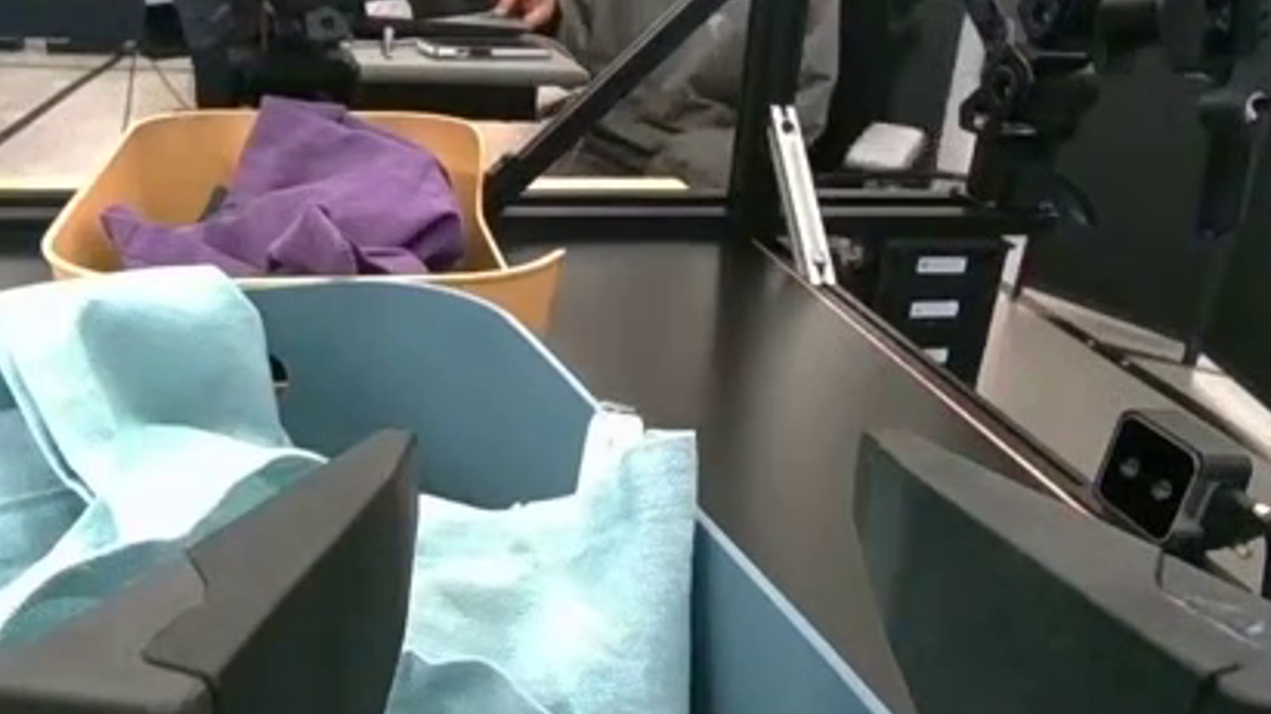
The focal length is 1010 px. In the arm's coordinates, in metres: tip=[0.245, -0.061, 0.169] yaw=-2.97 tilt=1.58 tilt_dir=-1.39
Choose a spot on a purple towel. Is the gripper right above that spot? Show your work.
Purple towel: at (282, 233)
Spot straight below the gripper: below the picture
Gap right in the picture ≈ -0.118 m
Gap up in the picture ≈ 0.298 m
Picture right, in the arm's axes = (cos(yaw), sin(yaw)) = (cos(-2.97), sin(-2.97)) = (-0.985, -0.171)
Picture up, in the arm's axes = (-sin(yaw), cos(yaw)) = (0.171, -0.985)
Move = gap right * picture right + gap up * picture up = -0.118 * (-0.985, -0.171) + 0.298 * (0.171, -0.985) = (0.167, -0.273) m
Target = tip + move = (0.245, -0.061) + (0.167, -0.273) = (0.412, -0.334) m
Distance to move = sqrt(0.167^2 + (-0.273)^2) = 0.320 m
Lined up (within 0.02 m)? 0.320 >= 0.02, so no
